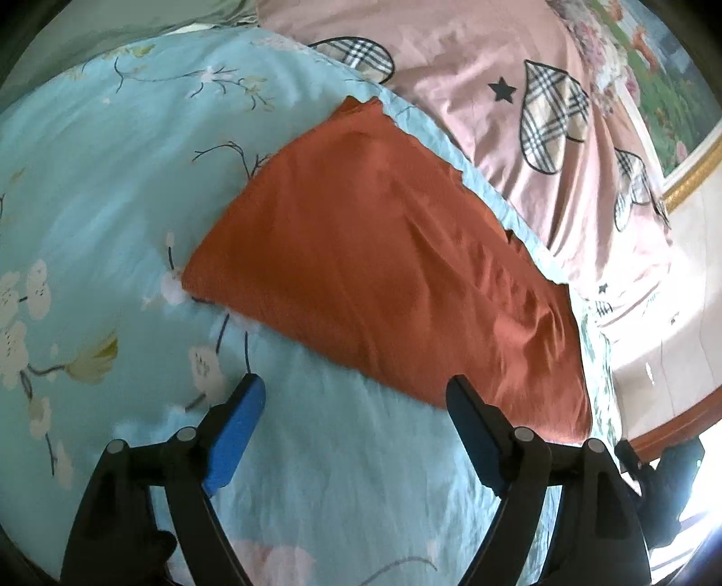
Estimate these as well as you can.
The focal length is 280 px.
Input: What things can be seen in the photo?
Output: A rust-coloured cloth, a blue floral fabric, a pink fabric with butterfly and star designs, part of a picture in a gold-coloured frame, and black gripper fingers are in view.
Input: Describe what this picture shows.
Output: A rust-coloured cloth lies on light blue floral fabric, with a pink patterned fabric behind it and black gripper fingers at the bottom of the view.
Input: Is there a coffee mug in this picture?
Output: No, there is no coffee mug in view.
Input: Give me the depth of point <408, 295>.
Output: 18.0 cm.
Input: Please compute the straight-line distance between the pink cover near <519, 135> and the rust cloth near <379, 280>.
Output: 39.2 cm.
